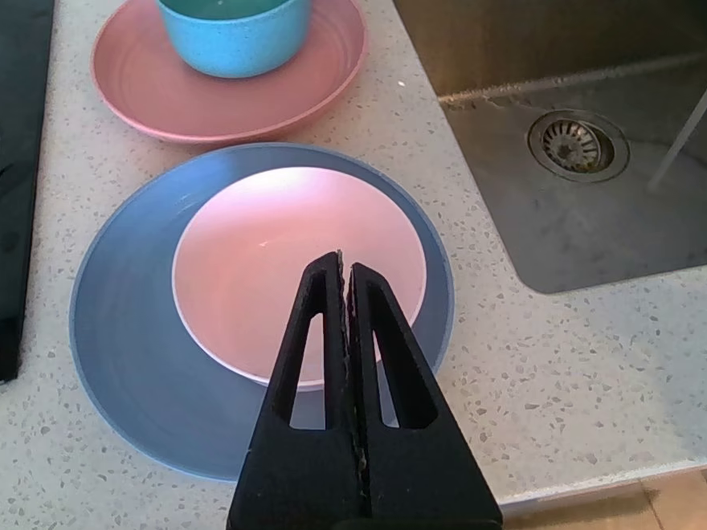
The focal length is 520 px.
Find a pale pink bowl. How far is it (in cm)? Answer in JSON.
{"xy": [256, 258], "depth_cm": 29.0}
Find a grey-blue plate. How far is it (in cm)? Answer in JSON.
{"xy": [136, 377], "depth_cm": 26.3}
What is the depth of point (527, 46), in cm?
60.7
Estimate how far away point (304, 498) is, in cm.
7.4
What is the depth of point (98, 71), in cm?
35.5
